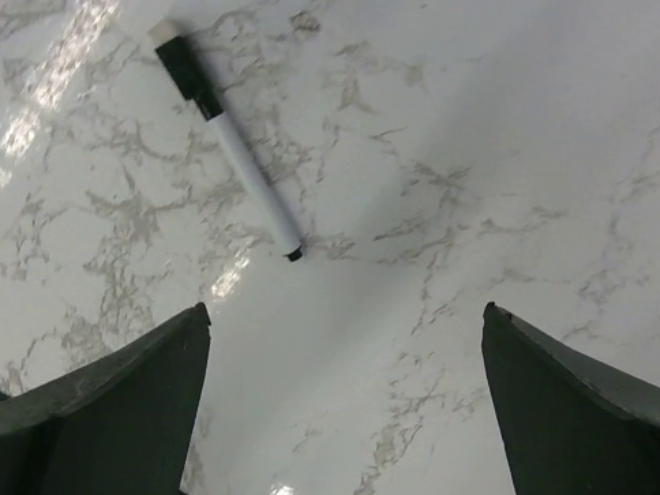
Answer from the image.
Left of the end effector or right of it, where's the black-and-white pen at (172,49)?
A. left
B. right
A

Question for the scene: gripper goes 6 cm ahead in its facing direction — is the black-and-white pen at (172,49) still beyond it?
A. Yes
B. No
A

